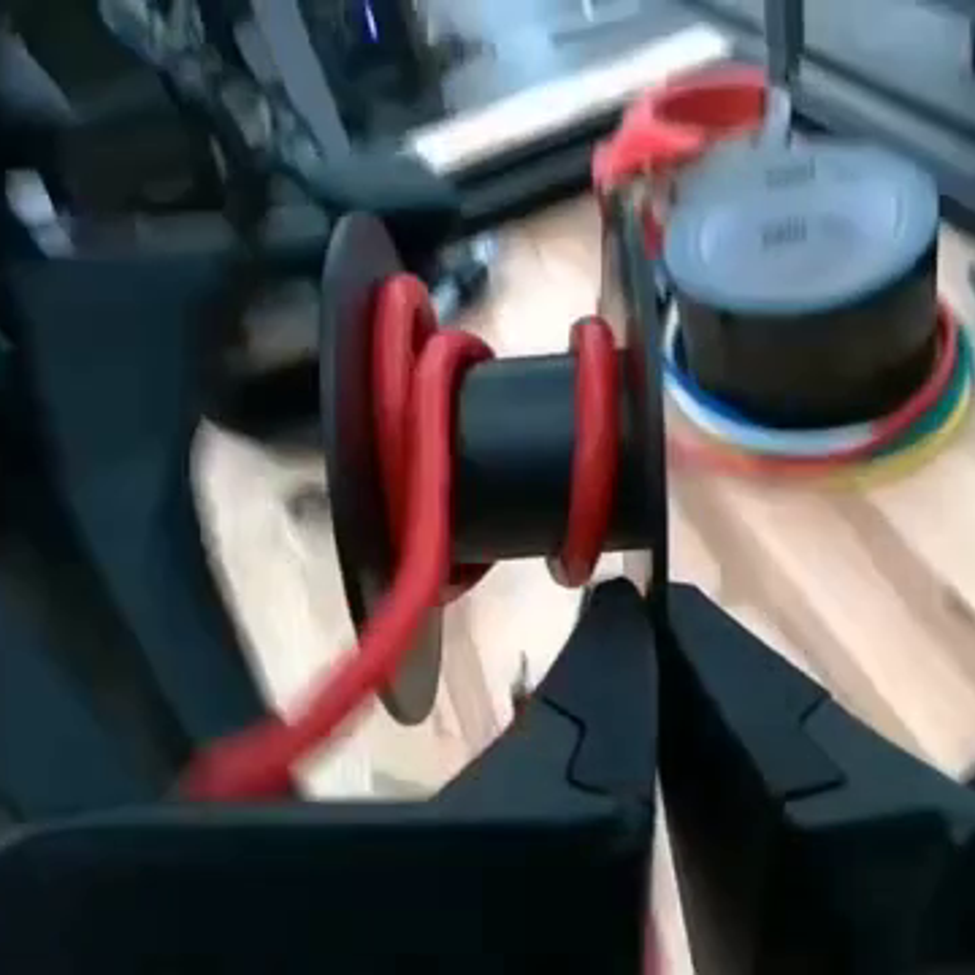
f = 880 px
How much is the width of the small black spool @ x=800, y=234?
Maybe 9.7 centimeters.
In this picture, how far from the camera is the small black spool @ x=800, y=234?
Approximately 34.7 centimeters.
